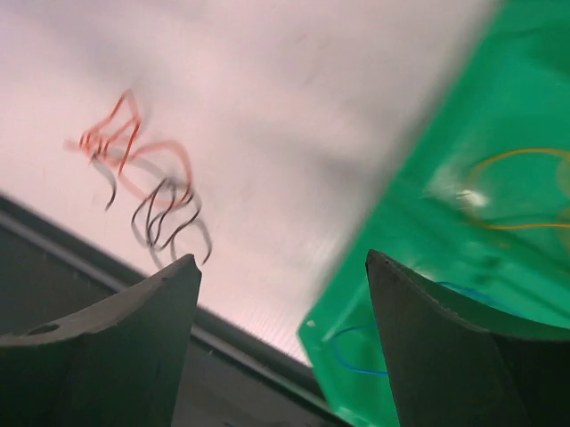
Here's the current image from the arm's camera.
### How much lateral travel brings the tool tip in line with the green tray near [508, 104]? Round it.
14 centimetres right

